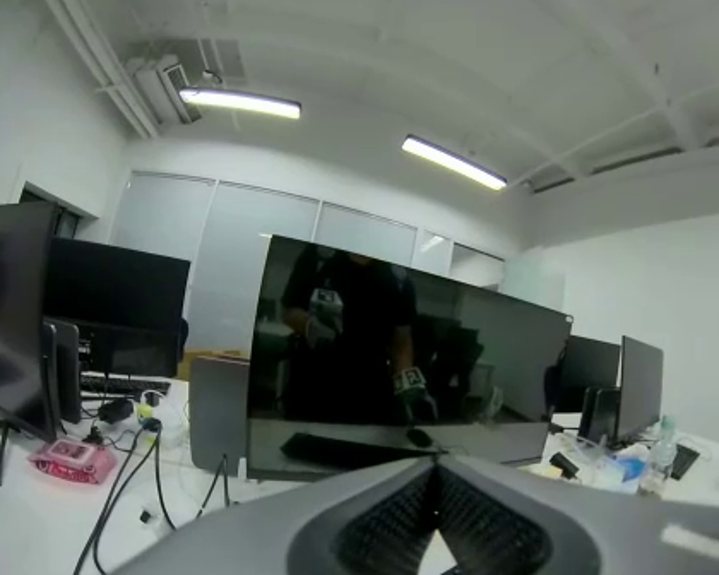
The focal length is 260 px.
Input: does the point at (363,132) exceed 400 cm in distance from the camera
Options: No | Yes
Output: No
